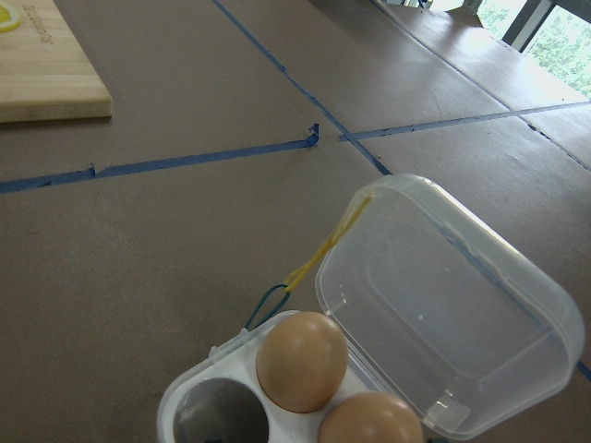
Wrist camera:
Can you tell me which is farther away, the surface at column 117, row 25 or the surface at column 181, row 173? The surface at column 117, row 25
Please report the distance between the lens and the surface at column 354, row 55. 645mm
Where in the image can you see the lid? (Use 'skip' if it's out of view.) column 443, row 304
